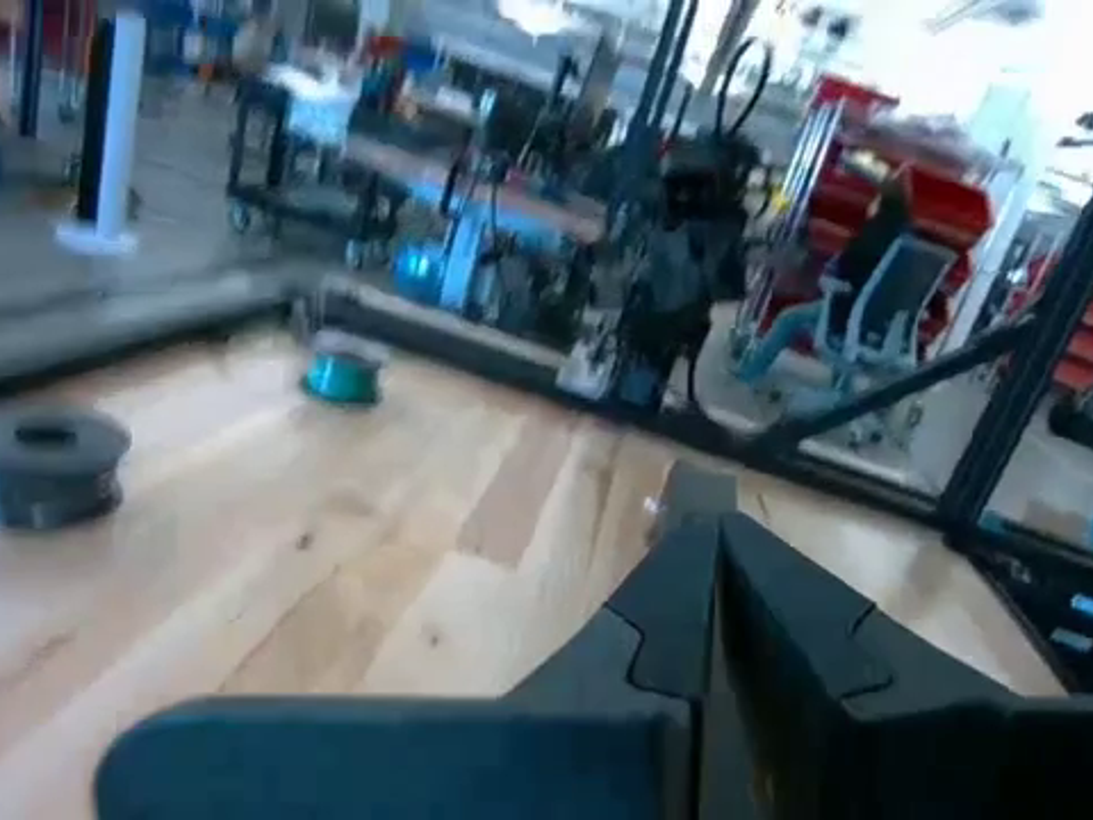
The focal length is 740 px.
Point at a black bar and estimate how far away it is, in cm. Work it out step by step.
Pixel: (996, 342)
Endpoints: (759, 445), (1030, 330)
Size in pixels = √((1030 − 759)² + (445 − 330)²) = 294 px
Actual size ≈ 28.8 cm
Depth = focal length × actual size / size in pixels = 740 × 28.8 / 294 = 72.5 cm
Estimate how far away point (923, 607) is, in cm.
56.1
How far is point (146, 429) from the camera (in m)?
0.451
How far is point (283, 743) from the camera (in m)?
0.035
